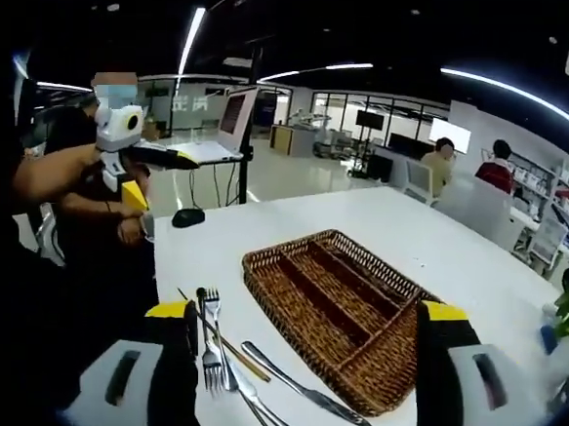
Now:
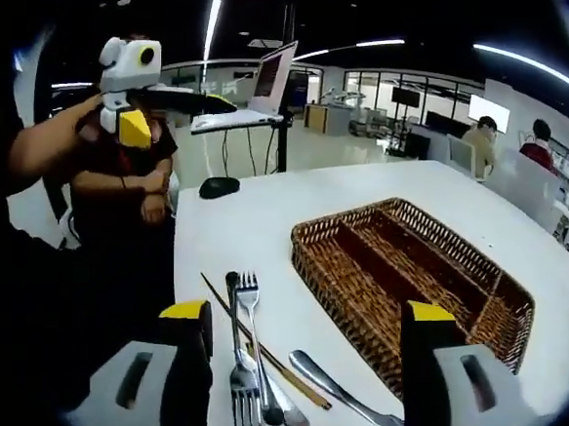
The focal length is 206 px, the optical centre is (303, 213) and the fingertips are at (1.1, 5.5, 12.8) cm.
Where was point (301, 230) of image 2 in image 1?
[249, 257]
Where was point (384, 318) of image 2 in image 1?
[310, 322]
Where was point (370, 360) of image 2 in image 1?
[296, 349]
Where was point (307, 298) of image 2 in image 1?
[254, 306]
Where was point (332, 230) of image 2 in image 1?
[275, 257]
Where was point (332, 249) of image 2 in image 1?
[274, 271]
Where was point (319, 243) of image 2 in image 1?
[265, 267]
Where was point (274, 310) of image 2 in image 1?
[230, 314]
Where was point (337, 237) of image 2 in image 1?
[279, 262]
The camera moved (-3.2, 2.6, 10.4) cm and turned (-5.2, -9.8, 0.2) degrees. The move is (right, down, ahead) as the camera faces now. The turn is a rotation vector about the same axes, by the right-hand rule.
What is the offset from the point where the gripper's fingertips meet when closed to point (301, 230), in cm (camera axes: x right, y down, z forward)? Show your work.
In image 1: (249, 257)
Lens distortion: too large to triangulate
Depth ≈ 28.6 cm
Right of the camera = (x - centre x) · depth / focal length = (301 - 303) · 28.6 / 206 = -0.3 cm
Down from the camera = (y - centre y) · depth / focal length = (230 - 213) · 28.6 / 206 = 2.4 cm
Offset = (right, down, depth) - fingertips = (-0.3, 2.4, 28.6) - (1.1, 5.5, 12.8) = (-1.4, -3.1, 15.8) cm
If I closed now, would that point be between the fingertips? no
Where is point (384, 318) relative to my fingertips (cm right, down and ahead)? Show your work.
In image 1: (310, 322)
Lens distortion: too large to triangulate
Depth ≈ 20.8 cm
Right of the camera ≈ 9.6 cm
Down from the camera ≈ 12.6 cm
Offset = (right, down, depth) - fingertips = (9.6, 12.6, 20.8) - (1.1, 5.5, 12.8) = (8.5, 7.1, 8.0) cm
If I closed now, would that point be between the fingertips? no
